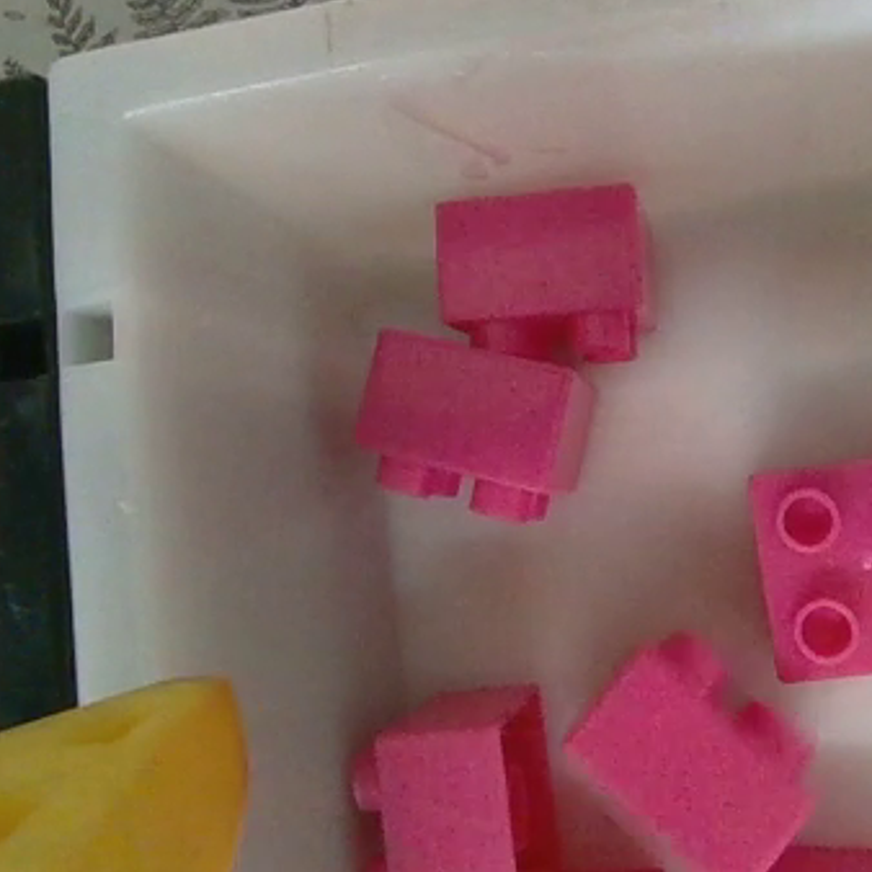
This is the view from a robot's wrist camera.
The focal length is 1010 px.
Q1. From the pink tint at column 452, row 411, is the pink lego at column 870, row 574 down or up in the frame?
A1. down

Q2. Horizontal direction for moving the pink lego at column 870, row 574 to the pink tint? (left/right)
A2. left

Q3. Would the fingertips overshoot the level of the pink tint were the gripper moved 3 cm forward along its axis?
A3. no

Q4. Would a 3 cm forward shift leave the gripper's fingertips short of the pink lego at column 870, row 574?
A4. yes

